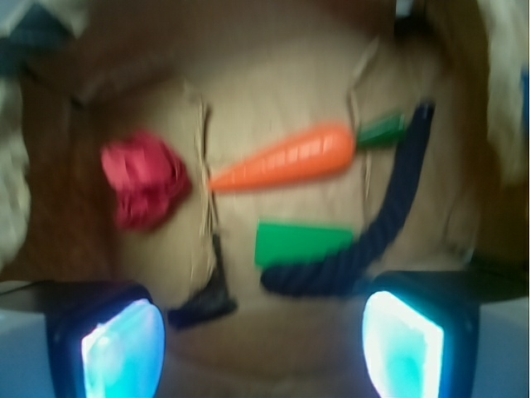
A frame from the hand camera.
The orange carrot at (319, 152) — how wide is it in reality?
2.7 cm.
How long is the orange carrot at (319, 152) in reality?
9.7 cm.
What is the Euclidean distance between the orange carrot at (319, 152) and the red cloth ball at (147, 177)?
10.2 cm.
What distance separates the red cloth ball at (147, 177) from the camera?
15.0 cm.
